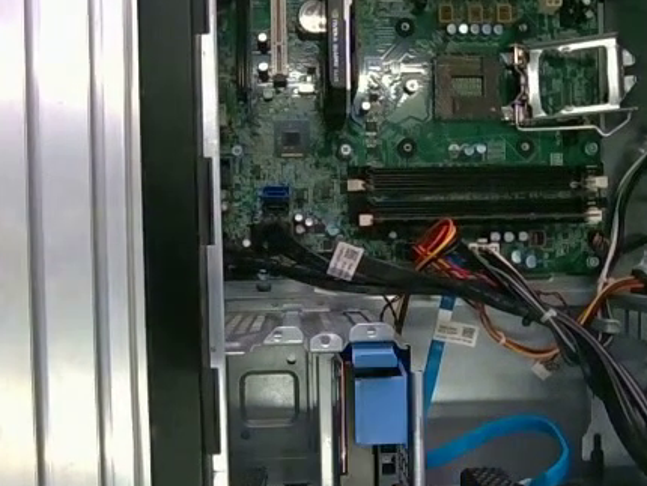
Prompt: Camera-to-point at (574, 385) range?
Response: Relative to the camera, the point at (574, 385) sits at a depth of 39.2 cm.

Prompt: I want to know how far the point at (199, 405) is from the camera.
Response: The camera is separated from the point at (199, 405) by 20.9 cm.

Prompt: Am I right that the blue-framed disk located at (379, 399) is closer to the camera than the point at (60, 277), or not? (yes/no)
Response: Yes

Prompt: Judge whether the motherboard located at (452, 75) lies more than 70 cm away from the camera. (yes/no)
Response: No

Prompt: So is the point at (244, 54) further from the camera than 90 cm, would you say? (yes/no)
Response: No

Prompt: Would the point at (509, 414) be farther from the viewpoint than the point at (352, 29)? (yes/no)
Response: Yes

